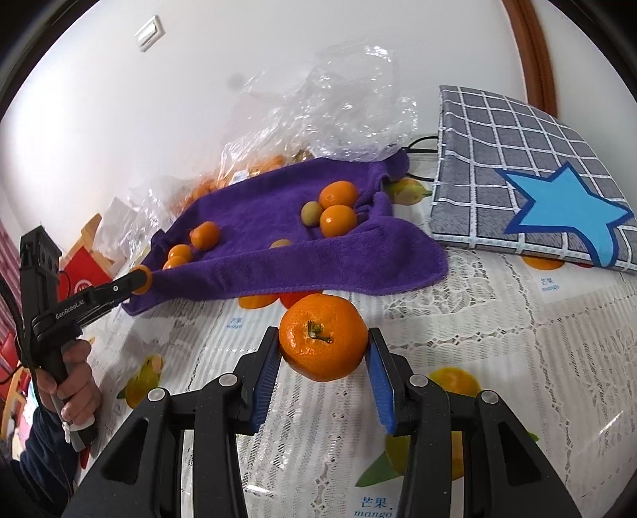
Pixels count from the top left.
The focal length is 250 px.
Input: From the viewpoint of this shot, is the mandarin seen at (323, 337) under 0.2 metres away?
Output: yes
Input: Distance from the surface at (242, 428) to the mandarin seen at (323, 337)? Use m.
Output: 0.051 metres
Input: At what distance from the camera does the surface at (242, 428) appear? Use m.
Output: It's 0.063 metres away.
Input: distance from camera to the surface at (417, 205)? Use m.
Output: The surface at (417, 205) sits about 0.235 metres away.
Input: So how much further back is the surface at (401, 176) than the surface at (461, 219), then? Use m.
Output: Depth difference is 0.116 metres.
